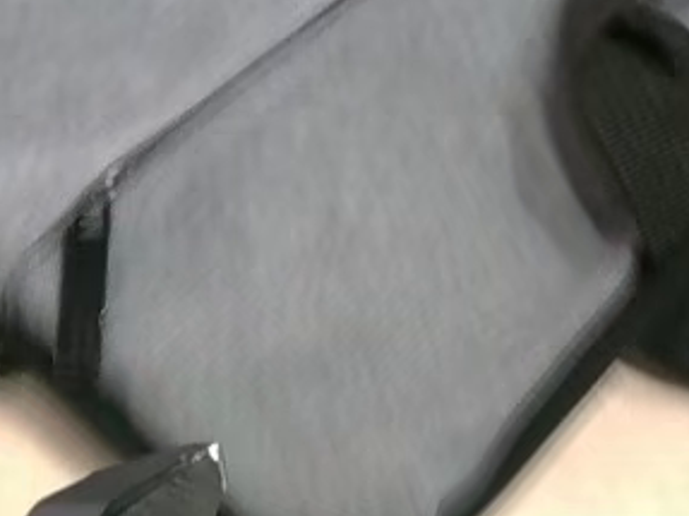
[INFO] camera range to pixel (538, 236) (centimeters): 19.3
[INFO] distance camera to pixel (210, 390) (centimeters): 16.4
[INFO] which farther pixel (111, 322) or pixel (541, 142): pixel (541, 142)
[INFO] measured depth of pixel (589, 195) (centimeters): 19.9
[INFO] distance between pixel (289, 294) and pixel (538, 236) (centimeters): 5.4
